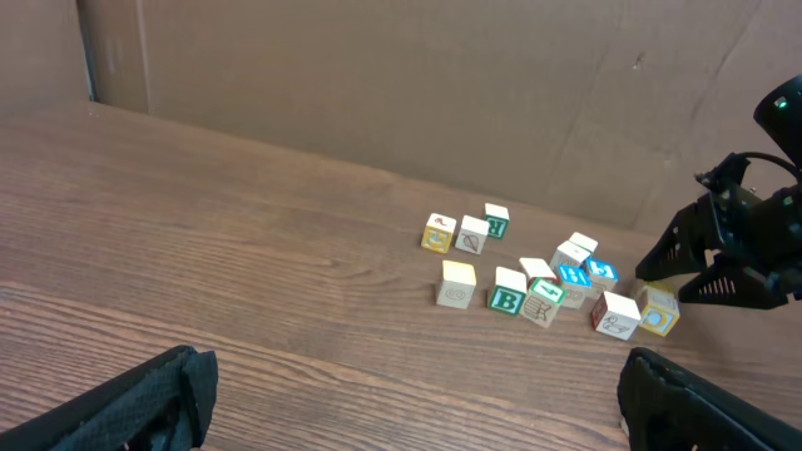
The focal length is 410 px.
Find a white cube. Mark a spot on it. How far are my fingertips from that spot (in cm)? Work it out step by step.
Where the fingertips would meet: at (398, 371), depth ≈ 9.5 cm
White cube: at (614, 315), depth ≈ 38.0 cm
Forward = object depth - fingertip depth = 38.0 - 9.5 = 28.5 cm
Right of the fingertips ≈ 19.9 cm
Down from the fingertips ≈ 4.9 cm
Distance = √(forward² + right² + down²) = √(28.5² + 19.9² + 4.9²) = 35.1 cm
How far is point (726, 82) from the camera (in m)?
0.516
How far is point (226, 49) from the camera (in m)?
0.610
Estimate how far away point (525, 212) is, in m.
0.604
